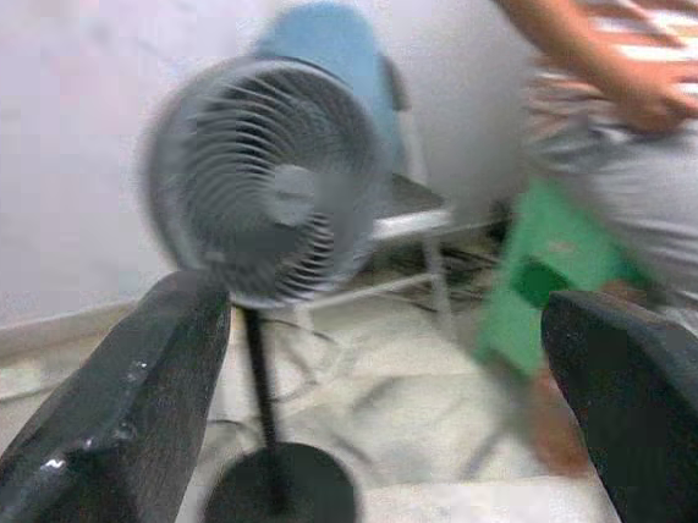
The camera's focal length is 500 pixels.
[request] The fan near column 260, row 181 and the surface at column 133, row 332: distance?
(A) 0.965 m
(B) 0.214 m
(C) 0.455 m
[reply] (C)
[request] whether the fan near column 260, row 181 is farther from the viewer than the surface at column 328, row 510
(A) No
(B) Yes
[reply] (A)
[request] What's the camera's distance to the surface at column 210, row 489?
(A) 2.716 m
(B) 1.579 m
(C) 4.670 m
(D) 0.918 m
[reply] (D)
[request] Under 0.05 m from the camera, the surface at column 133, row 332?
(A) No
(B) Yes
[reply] (A)
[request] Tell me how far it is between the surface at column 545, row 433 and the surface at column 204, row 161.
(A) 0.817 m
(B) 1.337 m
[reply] (A)
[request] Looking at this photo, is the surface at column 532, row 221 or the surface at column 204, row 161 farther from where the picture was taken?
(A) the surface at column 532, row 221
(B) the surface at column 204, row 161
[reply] (A)
